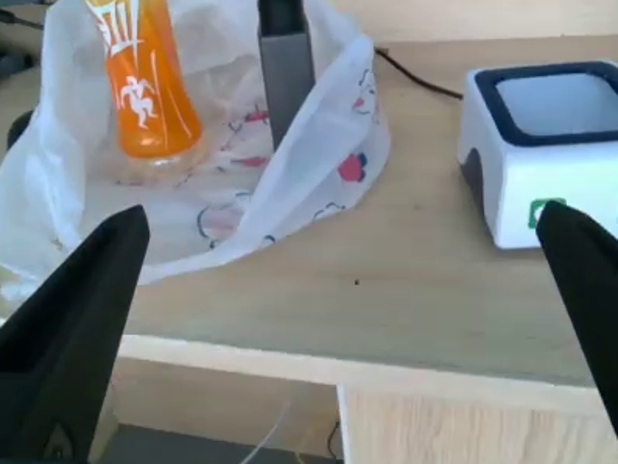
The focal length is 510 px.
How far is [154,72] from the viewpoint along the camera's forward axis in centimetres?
38.2

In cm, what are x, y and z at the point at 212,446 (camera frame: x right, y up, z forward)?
(-24.3, -53.9, 126.5)

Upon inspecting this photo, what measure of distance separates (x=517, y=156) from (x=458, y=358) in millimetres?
115

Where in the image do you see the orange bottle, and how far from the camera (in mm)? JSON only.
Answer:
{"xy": [133, 63], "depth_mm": 371}

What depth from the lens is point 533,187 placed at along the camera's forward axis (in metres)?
0.280

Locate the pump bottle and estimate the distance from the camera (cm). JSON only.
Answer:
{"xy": [285, 39], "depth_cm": 34.9}

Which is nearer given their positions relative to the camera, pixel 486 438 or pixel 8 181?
pixel 486 438

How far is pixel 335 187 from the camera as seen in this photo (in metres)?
0.343

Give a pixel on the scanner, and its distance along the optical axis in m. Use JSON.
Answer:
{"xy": [578, 147], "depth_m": 0.279}

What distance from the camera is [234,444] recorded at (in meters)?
1.264

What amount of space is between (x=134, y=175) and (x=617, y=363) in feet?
1.252

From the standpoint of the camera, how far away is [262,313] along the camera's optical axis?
28.7cm

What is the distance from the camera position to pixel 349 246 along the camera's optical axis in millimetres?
326

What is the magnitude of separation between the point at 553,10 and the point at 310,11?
33.4cm

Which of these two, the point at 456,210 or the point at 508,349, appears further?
the point at 456,210

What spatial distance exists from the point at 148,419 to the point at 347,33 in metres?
1.187

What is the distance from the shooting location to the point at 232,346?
271mm

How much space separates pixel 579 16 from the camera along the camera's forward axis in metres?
0.590

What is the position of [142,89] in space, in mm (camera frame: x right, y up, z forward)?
(-125, 107, 382)

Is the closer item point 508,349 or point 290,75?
point 508,349

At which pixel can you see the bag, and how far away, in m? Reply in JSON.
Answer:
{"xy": [265, 195], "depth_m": 0.309}
